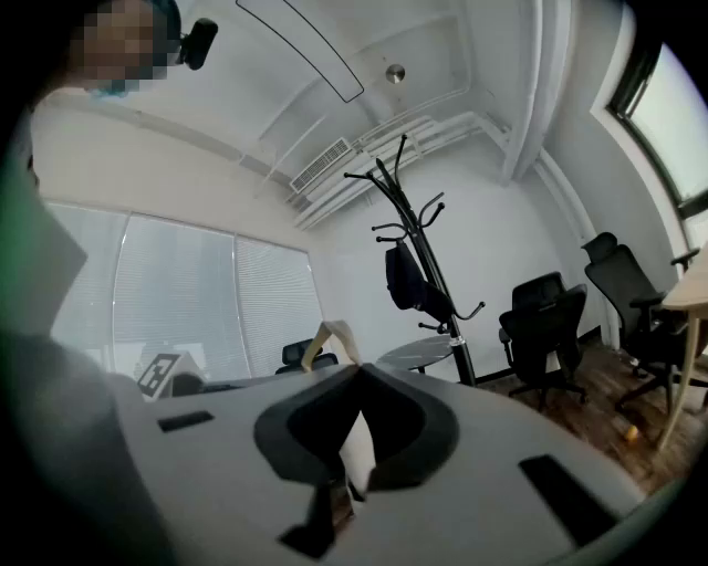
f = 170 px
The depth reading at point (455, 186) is 1.72 metres.
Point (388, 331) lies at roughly 2.01 metres from the camera.
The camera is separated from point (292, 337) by 1.76 metres.
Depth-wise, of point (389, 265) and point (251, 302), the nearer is point (389, 265).
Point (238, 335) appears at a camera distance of 1.30 metres.
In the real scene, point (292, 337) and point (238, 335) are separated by 0.60 metres, point to point.
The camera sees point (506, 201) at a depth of 1.41 metres.
